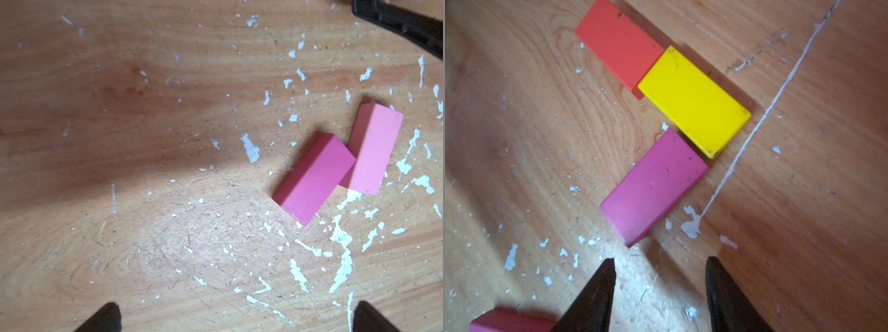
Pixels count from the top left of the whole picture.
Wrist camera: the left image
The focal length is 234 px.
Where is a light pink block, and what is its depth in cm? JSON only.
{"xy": [372, 150], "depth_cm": 17.1}
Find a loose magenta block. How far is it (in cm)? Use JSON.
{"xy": [314, 178], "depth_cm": 16.4}
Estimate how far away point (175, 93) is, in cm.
14.1
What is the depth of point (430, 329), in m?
0.265
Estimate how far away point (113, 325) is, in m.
0.091
